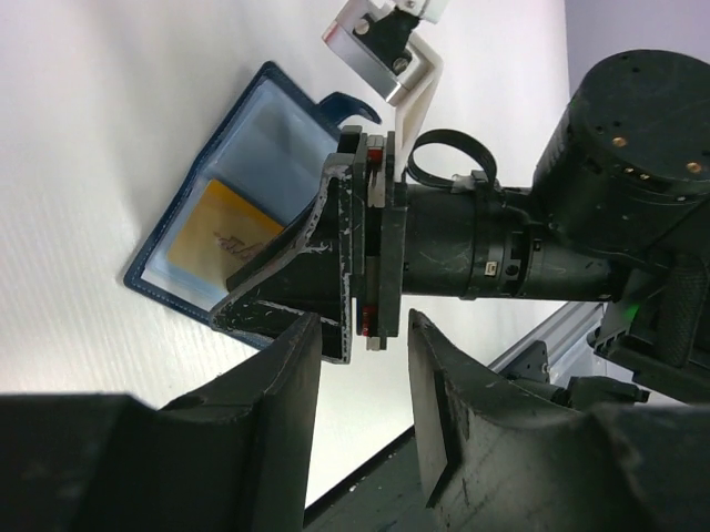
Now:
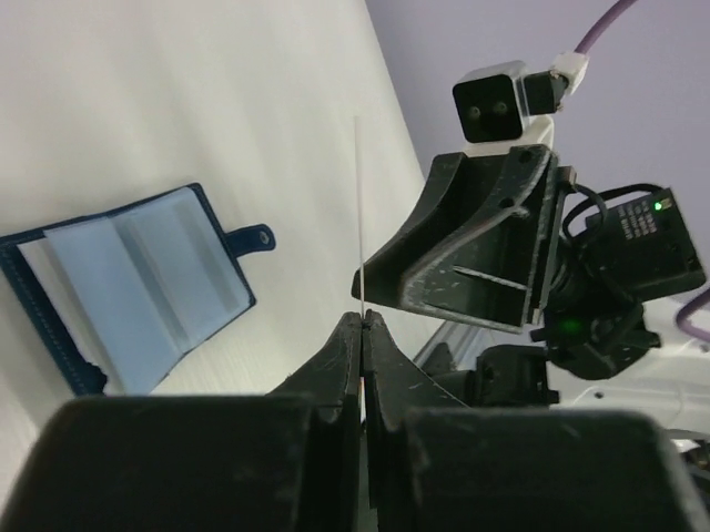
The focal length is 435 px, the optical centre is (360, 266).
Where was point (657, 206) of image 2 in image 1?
moved
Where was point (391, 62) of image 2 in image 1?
out of view
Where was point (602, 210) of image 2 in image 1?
moved
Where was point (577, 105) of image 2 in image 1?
out of view
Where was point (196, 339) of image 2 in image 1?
hidden
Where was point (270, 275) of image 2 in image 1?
hidden
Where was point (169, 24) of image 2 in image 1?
out of view
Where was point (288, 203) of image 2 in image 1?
hidden
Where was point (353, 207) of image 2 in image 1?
hidden
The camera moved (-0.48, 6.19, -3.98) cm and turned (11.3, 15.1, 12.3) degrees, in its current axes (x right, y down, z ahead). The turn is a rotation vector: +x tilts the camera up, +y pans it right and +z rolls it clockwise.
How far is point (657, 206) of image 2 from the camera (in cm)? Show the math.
In image 1: it moved, so can't triangulate
Depth ≈ 26.3 cm
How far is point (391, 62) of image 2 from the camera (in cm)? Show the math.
In image 1: out of view, so can't triangulate
Depth ≈ 73.7 cm
